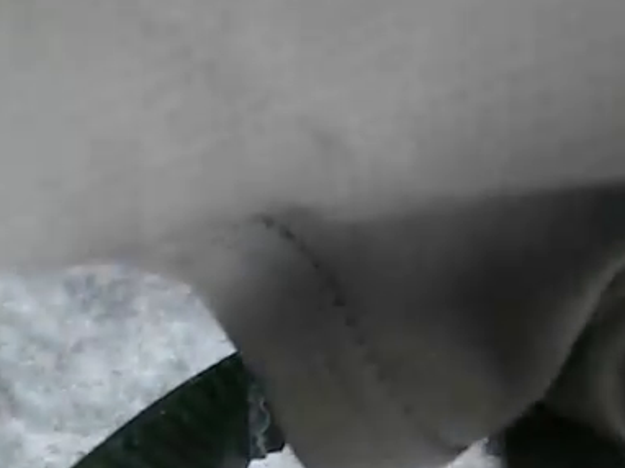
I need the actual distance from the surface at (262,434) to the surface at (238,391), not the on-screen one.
0.8cm.
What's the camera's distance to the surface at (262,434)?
11.8cm.
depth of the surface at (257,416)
11.7cm.
